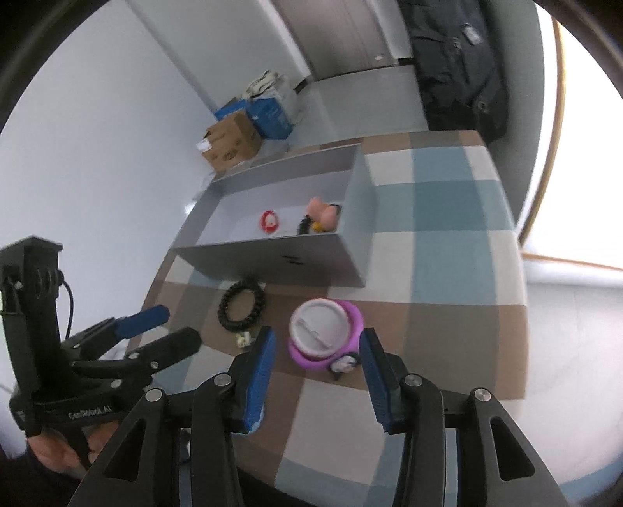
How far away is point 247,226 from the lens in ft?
0.892

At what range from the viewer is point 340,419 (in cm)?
13.3

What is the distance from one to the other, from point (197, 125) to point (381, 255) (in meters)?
1.329

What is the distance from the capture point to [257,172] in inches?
8.75

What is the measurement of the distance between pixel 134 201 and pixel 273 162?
98.3 centimetres

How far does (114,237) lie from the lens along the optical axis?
73.0cm

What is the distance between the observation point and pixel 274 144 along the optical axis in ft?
3.715

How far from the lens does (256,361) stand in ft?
0.284

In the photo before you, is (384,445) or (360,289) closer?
(384,445)

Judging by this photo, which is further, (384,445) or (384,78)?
(384,78)

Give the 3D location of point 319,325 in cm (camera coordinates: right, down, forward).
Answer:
(0.1, 3.5, 15.2)

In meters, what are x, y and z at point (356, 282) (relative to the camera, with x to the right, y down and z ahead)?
(0.028, 0.008, 0.172)

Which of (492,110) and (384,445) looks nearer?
(384,445)

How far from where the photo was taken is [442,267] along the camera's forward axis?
6.22 inches

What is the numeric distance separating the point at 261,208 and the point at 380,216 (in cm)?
13.9

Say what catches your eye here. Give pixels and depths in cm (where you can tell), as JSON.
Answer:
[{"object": "purple ring", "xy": [356, 323]}, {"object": "checked bench", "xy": [447, 332], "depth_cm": 13.5}]

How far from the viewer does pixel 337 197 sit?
22.6 centimetres

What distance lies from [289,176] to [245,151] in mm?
1011
